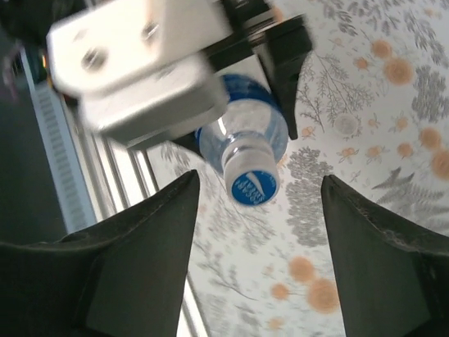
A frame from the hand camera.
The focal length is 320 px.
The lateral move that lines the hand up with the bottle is 10 millimeters to the left.
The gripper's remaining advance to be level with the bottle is 35 millimeters.
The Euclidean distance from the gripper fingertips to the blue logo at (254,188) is 27 millimeters.
